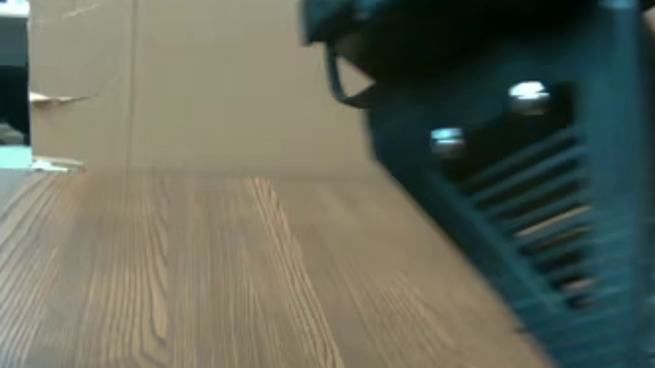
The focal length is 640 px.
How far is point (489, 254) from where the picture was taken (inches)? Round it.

6

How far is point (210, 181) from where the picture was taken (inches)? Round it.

39

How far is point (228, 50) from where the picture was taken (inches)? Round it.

38

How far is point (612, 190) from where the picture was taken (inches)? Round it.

5

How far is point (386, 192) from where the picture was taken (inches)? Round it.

41

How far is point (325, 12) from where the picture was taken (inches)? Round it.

6

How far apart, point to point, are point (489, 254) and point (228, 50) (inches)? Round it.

34

